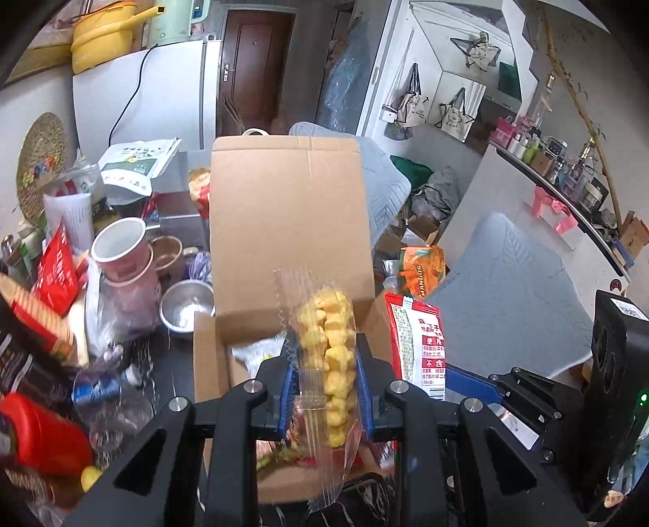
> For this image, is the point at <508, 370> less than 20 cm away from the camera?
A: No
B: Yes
A
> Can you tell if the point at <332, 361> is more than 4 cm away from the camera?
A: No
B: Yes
B
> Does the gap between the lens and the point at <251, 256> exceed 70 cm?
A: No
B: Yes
A
